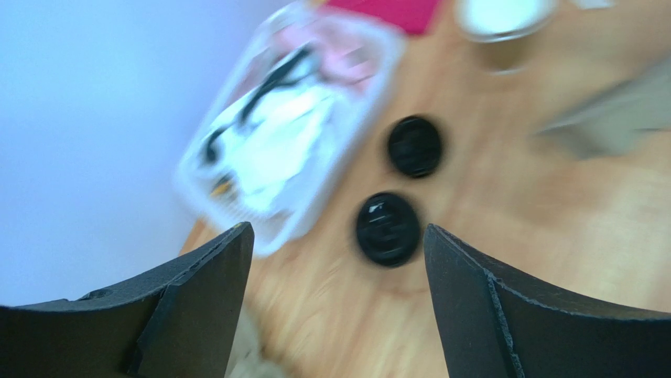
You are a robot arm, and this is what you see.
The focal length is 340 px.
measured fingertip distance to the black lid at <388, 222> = 238 mm.
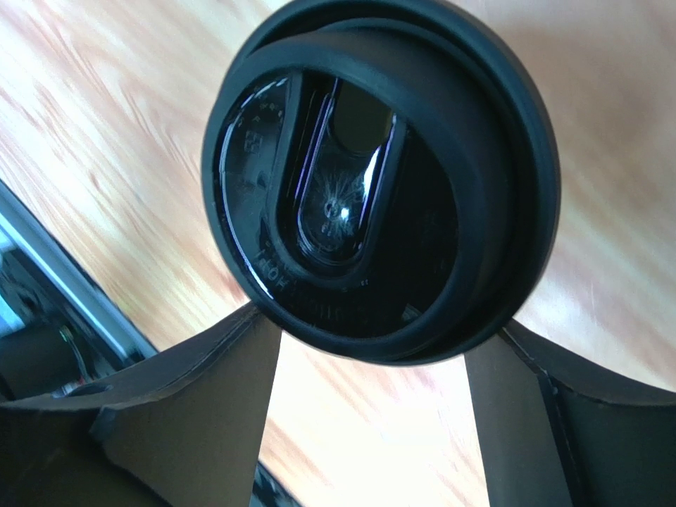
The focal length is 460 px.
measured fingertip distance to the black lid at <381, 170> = 68 mm.
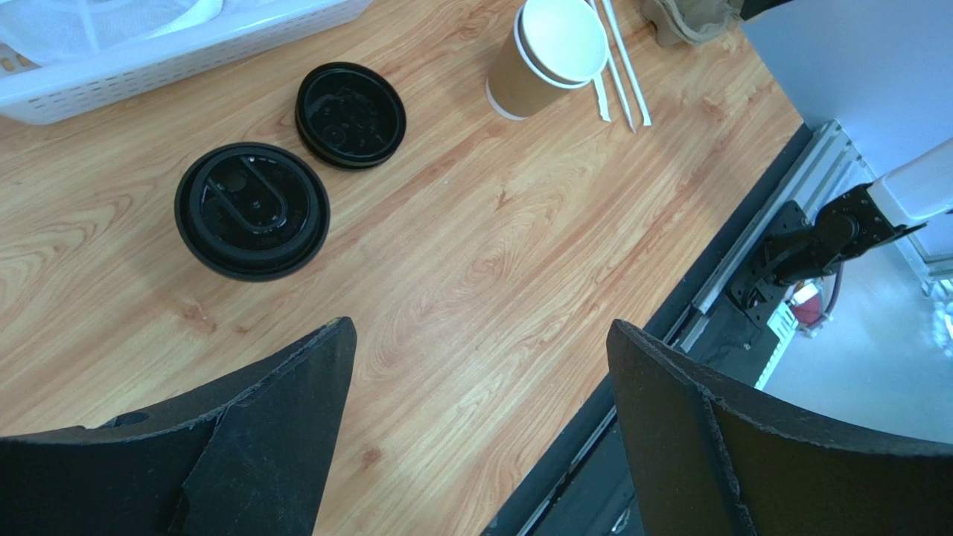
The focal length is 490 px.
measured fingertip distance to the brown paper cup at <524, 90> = 354 mm.
